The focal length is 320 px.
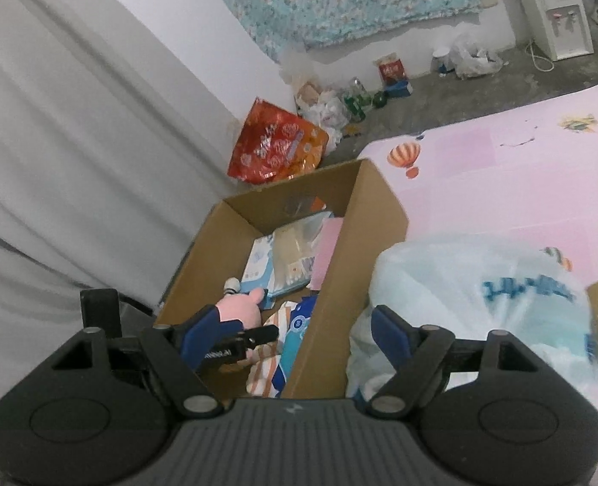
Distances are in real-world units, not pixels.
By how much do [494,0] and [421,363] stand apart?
1.710 metres

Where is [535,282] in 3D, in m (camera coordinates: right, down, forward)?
(0.183, 0.031, 0.197)

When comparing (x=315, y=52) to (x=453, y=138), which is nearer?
(x=453, y=138)

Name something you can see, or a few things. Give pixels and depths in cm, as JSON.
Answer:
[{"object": "pink mat", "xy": [503, 181], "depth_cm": 34.6}, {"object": "towel", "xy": [266, 362], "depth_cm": 36.2}, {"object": "grey curtain", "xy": [55, 168], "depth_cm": 99.8}, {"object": "white plastic bag", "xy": [482, 283], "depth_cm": 21.7}]

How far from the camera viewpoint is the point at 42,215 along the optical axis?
95.5cm

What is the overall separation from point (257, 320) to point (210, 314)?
32.1 cm

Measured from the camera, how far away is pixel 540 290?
0.189m

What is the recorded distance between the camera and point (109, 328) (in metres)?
0.222

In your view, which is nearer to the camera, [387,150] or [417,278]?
[417,278]

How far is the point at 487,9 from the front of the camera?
100.9 cm

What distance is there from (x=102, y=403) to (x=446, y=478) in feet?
0.214

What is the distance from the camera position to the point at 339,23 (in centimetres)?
132.7

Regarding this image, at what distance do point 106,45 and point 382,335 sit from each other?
1.661 meters

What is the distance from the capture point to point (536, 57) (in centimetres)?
99.4

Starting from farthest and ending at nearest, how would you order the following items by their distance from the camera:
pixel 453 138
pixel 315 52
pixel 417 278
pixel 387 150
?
pixel 315 52, pixel 387 150, pixel 453 138, pixel 417 278

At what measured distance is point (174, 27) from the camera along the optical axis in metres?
1.137

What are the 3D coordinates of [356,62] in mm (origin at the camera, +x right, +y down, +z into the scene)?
(312, -968, 1505)

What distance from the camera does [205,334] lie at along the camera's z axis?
105mm
